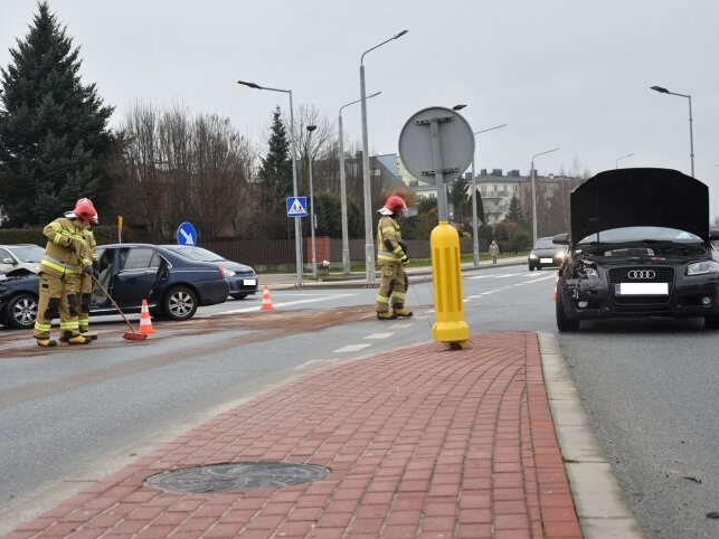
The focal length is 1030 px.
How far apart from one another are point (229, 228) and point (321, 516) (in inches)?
2165

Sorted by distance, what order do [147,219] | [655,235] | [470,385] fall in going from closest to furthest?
[470,385]
[655,235]
[147,219]

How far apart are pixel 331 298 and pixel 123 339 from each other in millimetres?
10942

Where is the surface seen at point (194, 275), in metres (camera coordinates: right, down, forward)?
(-2.93, 0.11, 18.19)

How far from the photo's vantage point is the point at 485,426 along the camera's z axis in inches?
239

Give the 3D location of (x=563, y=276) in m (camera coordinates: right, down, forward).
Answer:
(2.54, 0.09, 12.97)

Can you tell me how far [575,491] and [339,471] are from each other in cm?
116

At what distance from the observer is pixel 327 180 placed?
244 feet

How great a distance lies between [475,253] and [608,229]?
39.4 m

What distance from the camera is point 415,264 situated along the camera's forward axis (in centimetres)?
6366

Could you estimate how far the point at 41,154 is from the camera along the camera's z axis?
5562 centimetres

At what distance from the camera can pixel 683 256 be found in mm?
12719

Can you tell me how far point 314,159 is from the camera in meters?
71.0

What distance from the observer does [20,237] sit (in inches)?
2092

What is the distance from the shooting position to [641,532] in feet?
13.1

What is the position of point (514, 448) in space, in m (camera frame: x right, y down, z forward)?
(0.81, 0.93, 5.39)

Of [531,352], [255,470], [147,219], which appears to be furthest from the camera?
[147,219]

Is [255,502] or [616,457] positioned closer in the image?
[255,502]

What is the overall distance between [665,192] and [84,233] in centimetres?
780

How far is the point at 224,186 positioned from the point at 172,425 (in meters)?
48.4

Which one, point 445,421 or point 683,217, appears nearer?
point 445,421

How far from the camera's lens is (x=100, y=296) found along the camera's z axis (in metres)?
17.3

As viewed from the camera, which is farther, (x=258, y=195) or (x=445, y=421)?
(x=258, y=195)
